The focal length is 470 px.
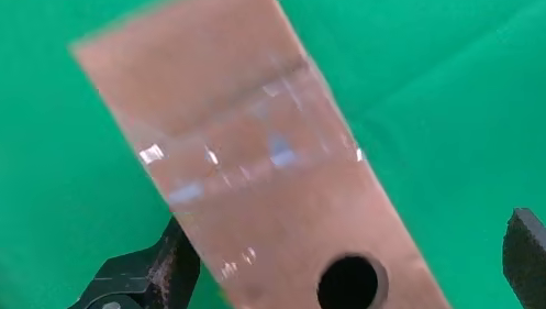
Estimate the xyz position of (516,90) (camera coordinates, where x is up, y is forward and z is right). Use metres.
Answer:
(0.033, 0.243, 0.129)

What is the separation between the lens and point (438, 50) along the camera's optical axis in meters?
0.24

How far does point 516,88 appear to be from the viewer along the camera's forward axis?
243mm

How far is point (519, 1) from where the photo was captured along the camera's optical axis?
24.7 centimetres

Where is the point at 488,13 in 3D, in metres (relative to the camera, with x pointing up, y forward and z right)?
(0.073, 0.246, 0.113)

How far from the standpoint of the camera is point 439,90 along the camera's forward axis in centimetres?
24.3

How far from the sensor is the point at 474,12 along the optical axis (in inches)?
9.68

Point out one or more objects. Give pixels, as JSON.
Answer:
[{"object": "cardboard box", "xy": [260, 173]}]

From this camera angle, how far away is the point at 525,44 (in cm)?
24.5

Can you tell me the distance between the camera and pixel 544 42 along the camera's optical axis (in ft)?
0.81

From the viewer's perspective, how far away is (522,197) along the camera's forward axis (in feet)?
0.79
